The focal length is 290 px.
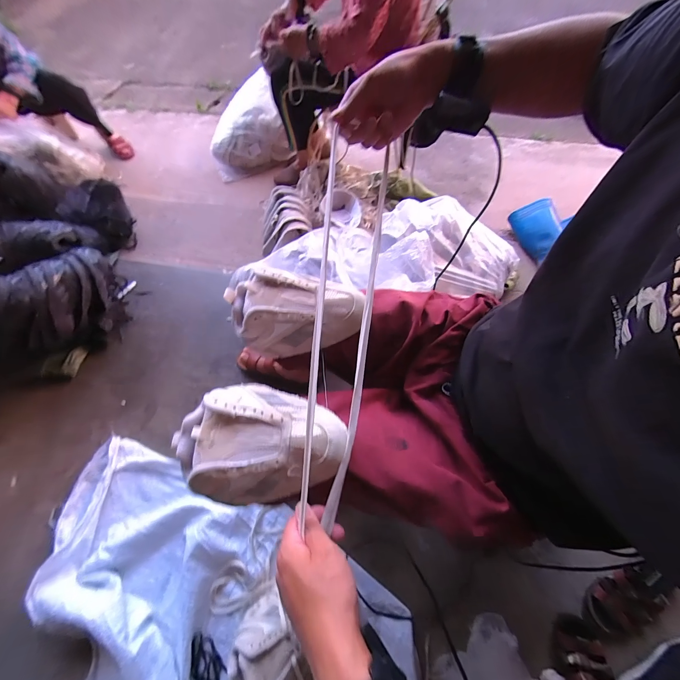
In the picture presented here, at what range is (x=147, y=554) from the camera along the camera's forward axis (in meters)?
0.713

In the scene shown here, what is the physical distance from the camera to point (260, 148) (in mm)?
1433

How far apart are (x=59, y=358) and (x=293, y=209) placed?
0.923 metres

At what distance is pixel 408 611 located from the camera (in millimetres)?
649

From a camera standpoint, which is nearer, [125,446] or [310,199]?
[125,446]

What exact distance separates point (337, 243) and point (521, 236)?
2.204ft

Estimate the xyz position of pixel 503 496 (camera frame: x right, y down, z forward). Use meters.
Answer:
(0.193, 0.185, 0.345)

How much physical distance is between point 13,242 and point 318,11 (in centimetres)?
123.5

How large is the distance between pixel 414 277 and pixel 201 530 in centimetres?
78.8

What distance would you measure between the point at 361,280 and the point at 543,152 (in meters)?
1.187

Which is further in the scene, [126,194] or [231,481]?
[126,194]

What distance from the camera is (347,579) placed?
0.258 m

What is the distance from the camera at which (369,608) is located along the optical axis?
65.8 cm

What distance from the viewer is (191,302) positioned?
1081 millimetres

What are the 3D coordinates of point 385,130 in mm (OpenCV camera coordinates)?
(56, -261, 365)

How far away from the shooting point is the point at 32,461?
0.810 meters

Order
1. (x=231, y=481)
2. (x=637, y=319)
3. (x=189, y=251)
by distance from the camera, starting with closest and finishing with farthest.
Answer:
(x=637, y=319)
(x=231, y=481)
(x=189, y=251)

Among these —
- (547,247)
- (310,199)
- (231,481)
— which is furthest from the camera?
(310,199)

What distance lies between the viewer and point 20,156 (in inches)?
43.65

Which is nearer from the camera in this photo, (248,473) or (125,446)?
(248,473)

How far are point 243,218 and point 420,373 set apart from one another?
117.0cm

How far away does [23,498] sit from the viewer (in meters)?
0.772

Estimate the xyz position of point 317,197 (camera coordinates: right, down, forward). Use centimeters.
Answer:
(-10.2, -63.6, 130.3)
